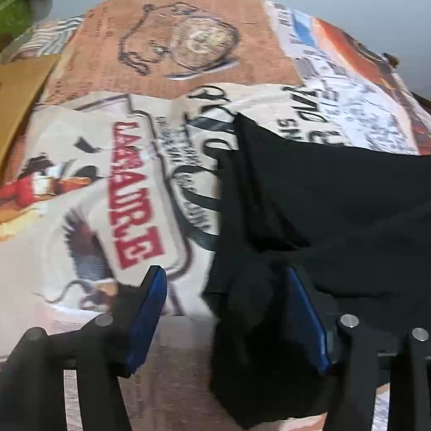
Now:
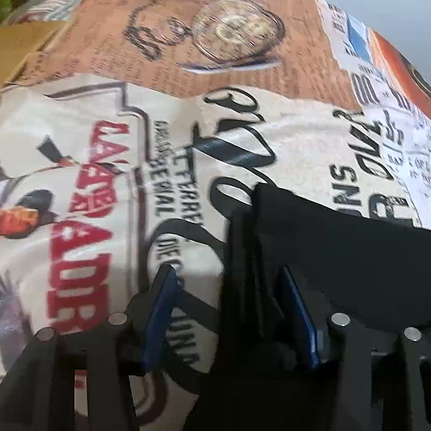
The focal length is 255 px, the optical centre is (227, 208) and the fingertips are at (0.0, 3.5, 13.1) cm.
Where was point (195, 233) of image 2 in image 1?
[198, 170]
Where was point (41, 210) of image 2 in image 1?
[91, 177]
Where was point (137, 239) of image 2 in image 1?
[162, 178]
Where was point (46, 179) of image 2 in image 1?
[90, 159]
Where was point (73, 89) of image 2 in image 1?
[90, 103]
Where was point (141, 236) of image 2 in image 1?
[165, 176]
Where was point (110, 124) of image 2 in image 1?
[124, 123]
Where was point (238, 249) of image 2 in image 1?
[227, 172]
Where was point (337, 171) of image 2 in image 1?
[283, 122]
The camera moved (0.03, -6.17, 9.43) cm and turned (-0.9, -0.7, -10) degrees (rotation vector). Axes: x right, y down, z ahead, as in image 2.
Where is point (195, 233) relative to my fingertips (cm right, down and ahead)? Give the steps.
In image 1: (198, 170)
Lens distortion: small
With the camera's turn undone = (198, 170) rotated by (0.9, 0.7, 10) degrees = (208, 162)
Parallax in y = 162 - 233 = -71 px
Pixels from centre = 162 - 208 = -46 px
Depth = (focal length * move down - pixels from centre * move ahead) / parallax = (255 * (-6.17) - (-46) * 9.43) / (-71) = (-1573.35 - (-433.78)) / (-71) = -1139.57 / (-71) = 16.1 cm
Right of the camera = (x - centre x) * depth / focal length = (195 - 227) * 16.1 / 255 = -2.0 cm
Down from the camera = (y - centre y) * depth / focal length = (233 - 208) * 16.1 / 255 = 1.6 cm
Offset = (right, down, depth) - fingertips = (-2.0, 1.6, 16.1) - (0.0, 3.5, 13.1) = (-2.0, -1.9, 3.0) cm
Between the fingers? no
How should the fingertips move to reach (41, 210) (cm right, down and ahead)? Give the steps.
In image 1: (91, 177)
Lens distortion: too large to triangulate
Depth by eye ~ 14.6 cm
Right of the camera ~ -13.2 cm
Down from the camera ~ 0.2 cm
Offset = (right, down, depth) - fingertips = (-13.2, 0.2, 14.6) - (0.0, 3.5, 13.1) = (-13.2, -3.3, 1.5) cm
Between the fingers? no
